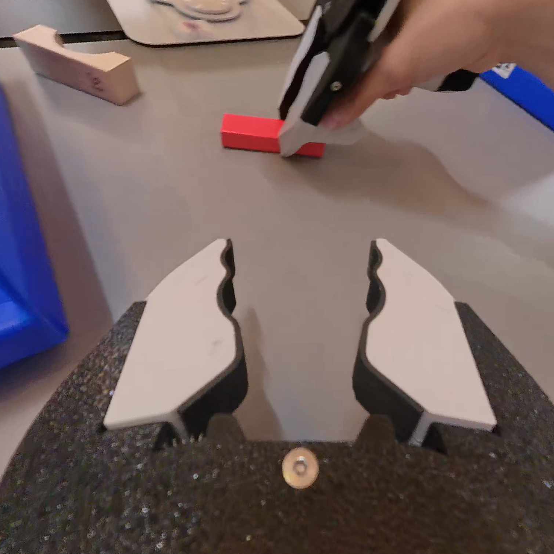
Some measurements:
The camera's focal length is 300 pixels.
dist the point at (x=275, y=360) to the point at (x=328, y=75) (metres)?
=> 0.172 metres
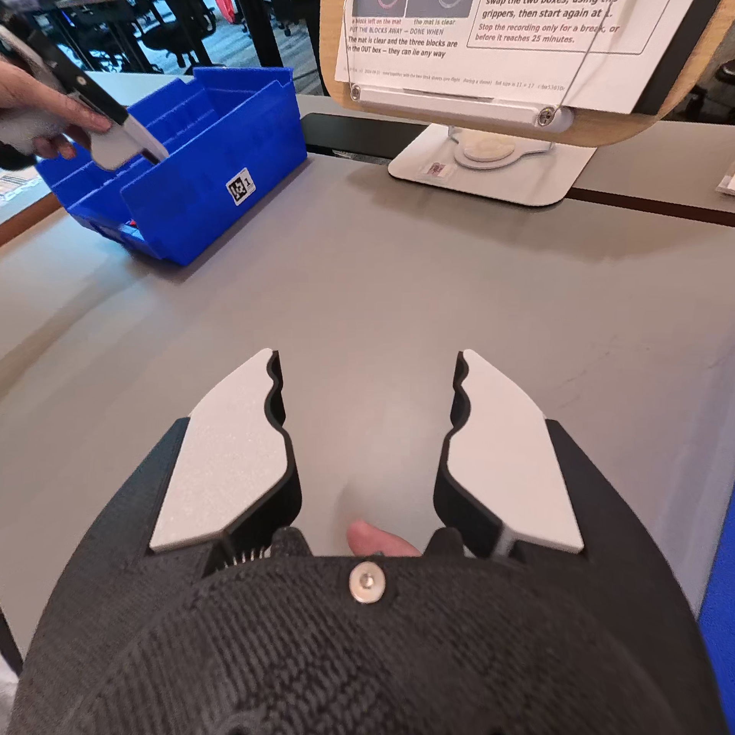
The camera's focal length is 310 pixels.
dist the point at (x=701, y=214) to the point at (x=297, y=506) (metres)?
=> 0.433 metres
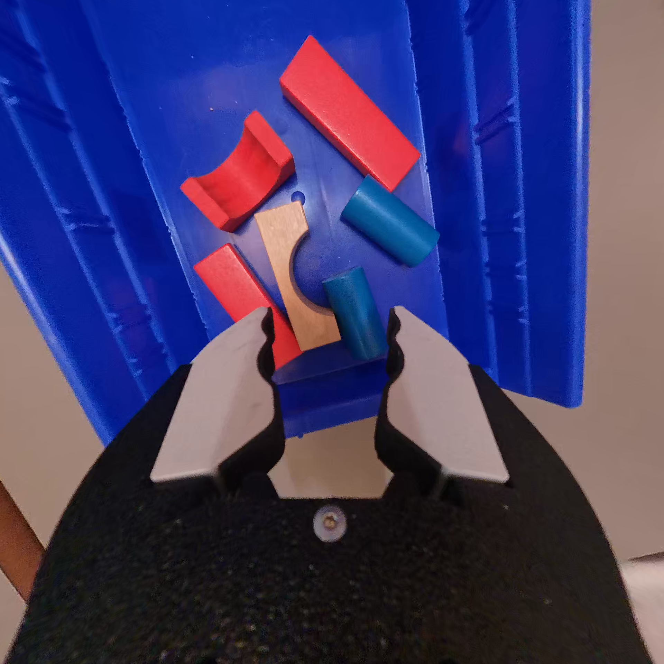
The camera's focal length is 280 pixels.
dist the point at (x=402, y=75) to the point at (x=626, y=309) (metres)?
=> 0.255 metres
